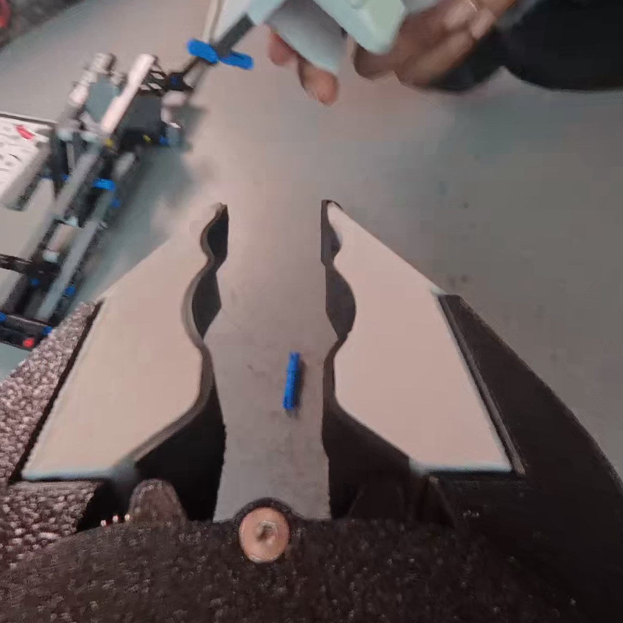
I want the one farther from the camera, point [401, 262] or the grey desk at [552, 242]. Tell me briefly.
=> It would be the grey desk at [552, 242].
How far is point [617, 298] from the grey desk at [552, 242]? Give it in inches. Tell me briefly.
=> It comes to 1.4 in.
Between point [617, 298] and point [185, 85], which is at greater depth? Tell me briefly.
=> Point [185, 85] is farther.
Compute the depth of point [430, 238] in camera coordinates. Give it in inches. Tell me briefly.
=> Depth: 8.7 in.
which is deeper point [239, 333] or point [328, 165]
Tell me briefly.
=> It would be point [328, 165].
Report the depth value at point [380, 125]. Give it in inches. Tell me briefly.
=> Its depth is about 10.3 in.
